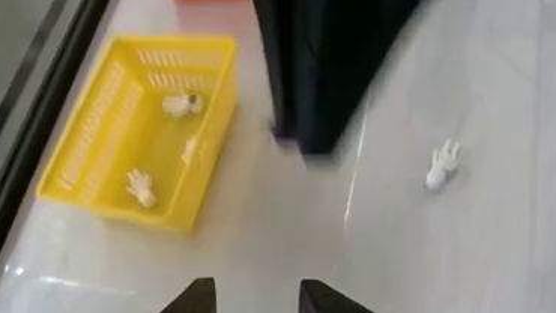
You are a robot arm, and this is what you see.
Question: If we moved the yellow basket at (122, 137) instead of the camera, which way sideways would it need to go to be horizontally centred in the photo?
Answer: Right.

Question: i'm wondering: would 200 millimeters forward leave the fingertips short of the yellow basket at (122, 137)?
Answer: Yes.

